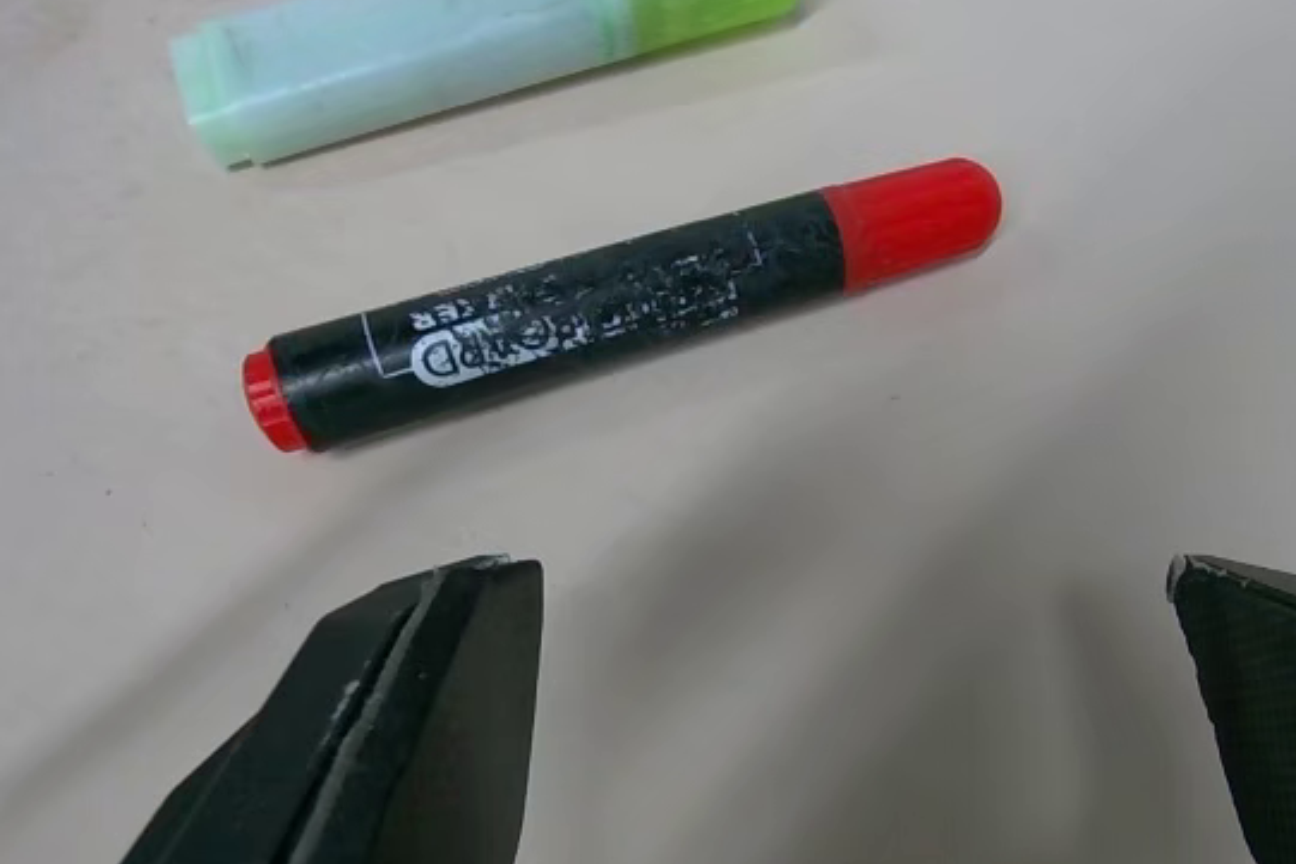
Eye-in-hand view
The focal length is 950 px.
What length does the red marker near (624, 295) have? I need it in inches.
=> Based on the photo, the length of the red marker near (624, 295) is estimated at 4.7in.
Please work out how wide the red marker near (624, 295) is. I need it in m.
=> The breadth of the red marker near (624, 295) is about 0.018m.
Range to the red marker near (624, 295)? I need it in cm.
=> The z-distance from the camera to the red marker near (624, 295) is 13.9cm.
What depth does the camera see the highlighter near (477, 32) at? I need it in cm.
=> The estimated depth of the highlighter near (477, 32) from the camera is 15.9cm.
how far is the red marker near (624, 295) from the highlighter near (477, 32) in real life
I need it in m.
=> Between the highlighter near (477, 32) and the red marker near (624, 295), the distance is 0.060m.
